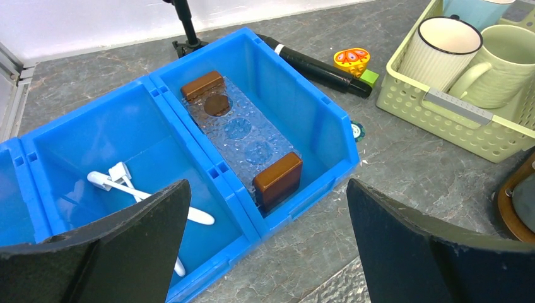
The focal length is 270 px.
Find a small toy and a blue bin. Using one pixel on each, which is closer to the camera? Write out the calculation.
Small toy: at (351, 59), depth: about 46.1 cm
Blue bin: at (311, 121), depth: about 35.4 cm
Comparison: 35.4 < 46.1
Closer: blue bin
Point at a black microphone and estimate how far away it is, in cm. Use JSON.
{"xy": [318, 72], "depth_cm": 45.5}
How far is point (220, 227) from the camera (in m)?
0.348
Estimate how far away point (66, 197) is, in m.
0.281
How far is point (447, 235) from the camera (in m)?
0.073
